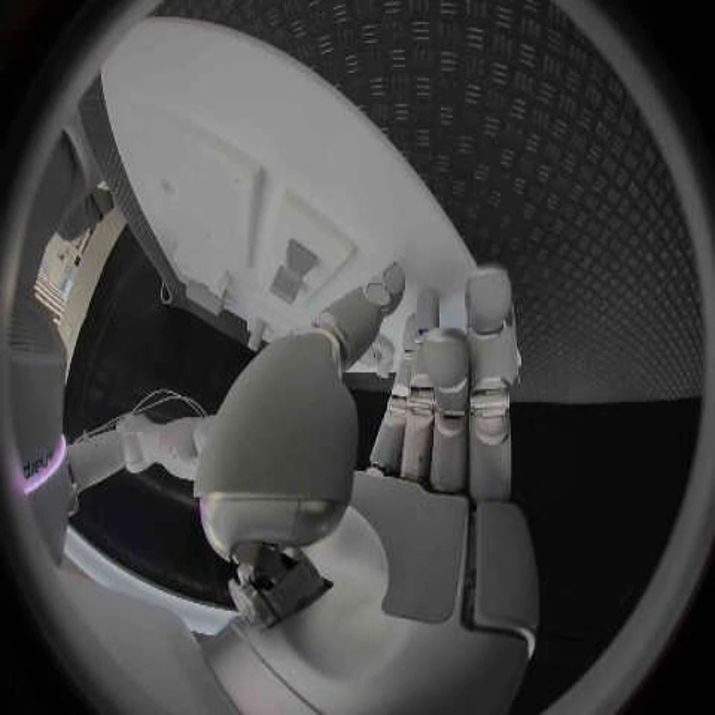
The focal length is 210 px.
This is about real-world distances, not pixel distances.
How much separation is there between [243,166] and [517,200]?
0.448 ft

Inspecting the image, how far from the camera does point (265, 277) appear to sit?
0.17 meters

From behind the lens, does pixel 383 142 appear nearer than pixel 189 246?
Yes

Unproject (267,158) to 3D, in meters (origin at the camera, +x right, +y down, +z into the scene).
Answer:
(-0.050, -0.085, 0.081)

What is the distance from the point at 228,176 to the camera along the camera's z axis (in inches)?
3.30

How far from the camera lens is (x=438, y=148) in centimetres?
6.2

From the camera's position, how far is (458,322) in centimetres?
14.9

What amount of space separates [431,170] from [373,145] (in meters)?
0.03

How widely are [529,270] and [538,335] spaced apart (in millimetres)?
65

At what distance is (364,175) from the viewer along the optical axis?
8.1cm

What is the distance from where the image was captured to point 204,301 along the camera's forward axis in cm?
24.3

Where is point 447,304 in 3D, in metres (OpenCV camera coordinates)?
(0.063, -0.032, 0.138)

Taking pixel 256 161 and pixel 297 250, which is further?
pixel 297 250

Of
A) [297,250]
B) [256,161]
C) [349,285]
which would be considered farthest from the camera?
[349,285]

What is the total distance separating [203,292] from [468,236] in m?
0.32

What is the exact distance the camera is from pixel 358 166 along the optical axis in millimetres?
78

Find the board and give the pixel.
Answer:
(194, 134)

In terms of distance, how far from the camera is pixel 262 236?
5.35 inches
